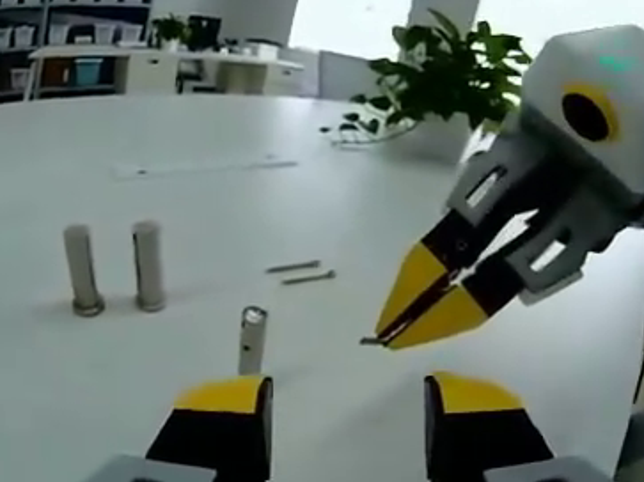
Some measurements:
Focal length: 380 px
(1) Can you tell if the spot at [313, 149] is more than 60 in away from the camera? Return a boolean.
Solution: False
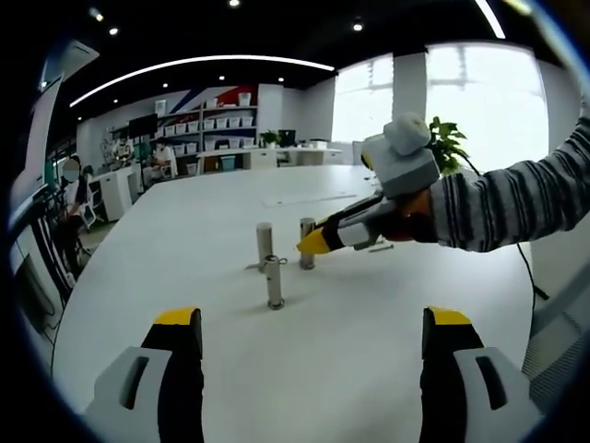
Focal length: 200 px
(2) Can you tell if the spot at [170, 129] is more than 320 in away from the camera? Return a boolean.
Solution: False
